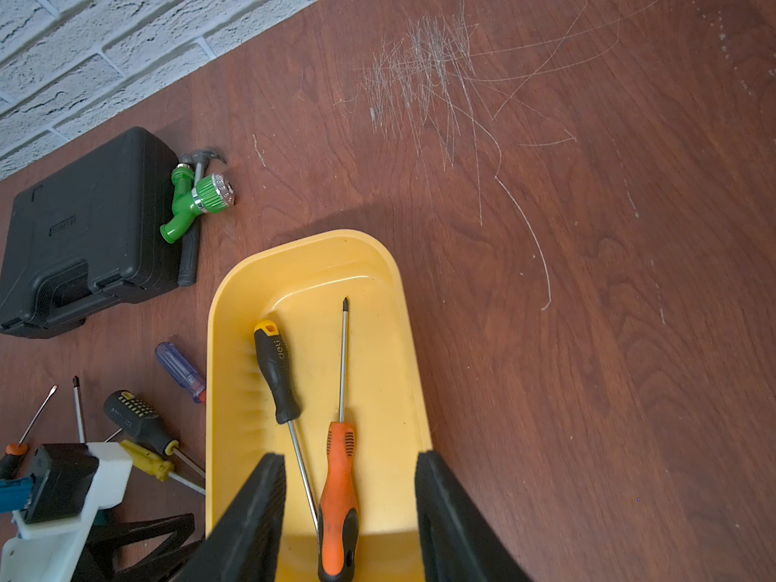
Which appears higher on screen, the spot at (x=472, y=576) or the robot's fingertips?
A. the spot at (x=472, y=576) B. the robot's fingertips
B
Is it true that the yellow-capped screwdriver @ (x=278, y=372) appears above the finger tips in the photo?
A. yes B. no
A
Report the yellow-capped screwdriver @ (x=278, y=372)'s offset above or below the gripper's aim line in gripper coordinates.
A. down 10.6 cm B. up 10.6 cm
A
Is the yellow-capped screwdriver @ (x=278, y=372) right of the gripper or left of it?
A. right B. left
B
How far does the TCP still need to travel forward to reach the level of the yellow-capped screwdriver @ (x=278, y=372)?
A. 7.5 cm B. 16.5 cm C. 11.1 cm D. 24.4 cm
B
